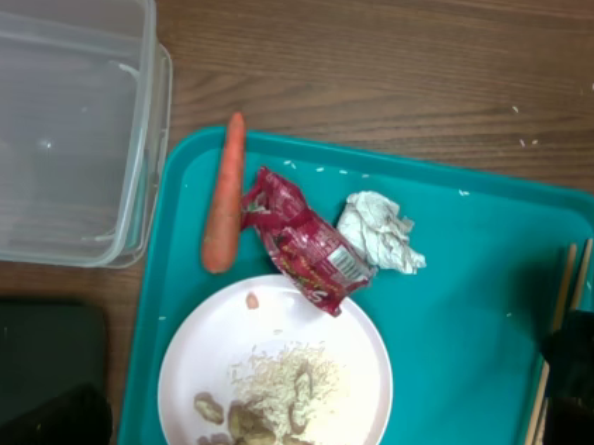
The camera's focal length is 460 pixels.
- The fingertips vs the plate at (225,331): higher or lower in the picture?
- Lower
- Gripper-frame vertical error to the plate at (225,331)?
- Down 15.5 centimeters
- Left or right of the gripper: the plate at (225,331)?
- Left
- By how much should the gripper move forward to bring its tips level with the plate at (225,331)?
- Approximately 23.5 centimeters
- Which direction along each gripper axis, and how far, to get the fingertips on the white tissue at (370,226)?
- Right 3.4 centimeters / down 7.4 centimeters / forward 26.4 centimeters
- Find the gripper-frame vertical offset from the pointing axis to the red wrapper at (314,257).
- Down 10.0 centimeters
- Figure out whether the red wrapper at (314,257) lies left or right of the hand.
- Left
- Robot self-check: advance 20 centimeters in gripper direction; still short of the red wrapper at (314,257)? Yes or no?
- Yes
